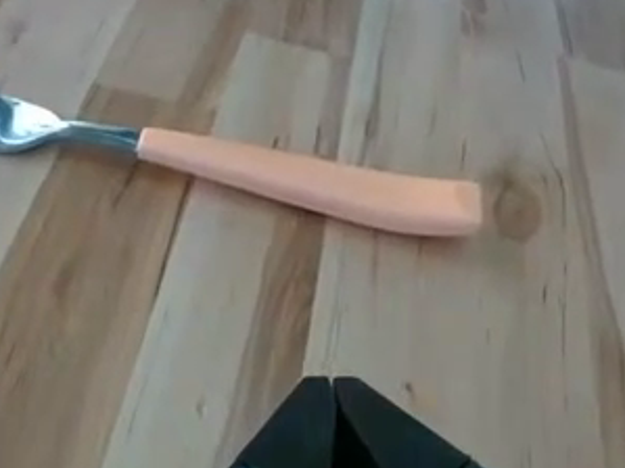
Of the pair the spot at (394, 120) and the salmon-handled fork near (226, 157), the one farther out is the spot at (394, 120).
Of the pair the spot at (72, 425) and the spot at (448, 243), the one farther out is the spot at (448, 243).
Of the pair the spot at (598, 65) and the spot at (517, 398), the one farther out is the spot at (598, 65).
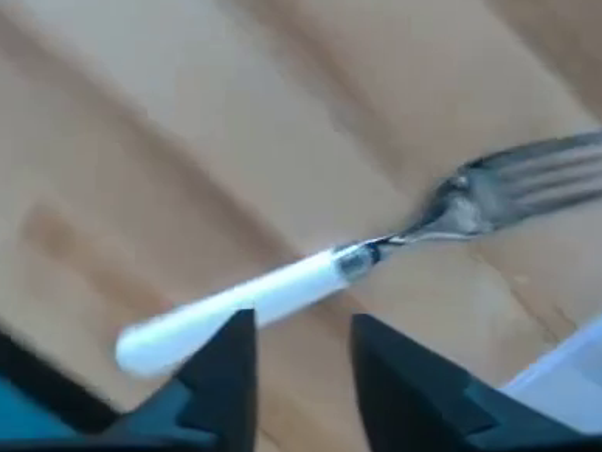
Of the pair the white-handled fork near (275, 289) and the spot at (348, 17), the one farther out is the white-handled fork near (275, 289).
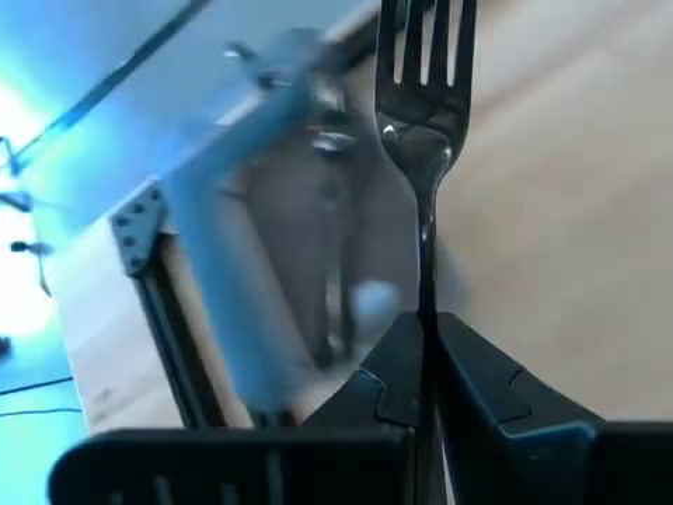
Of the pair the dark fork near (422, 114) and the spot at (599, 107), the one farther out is the spot at (599, 107).
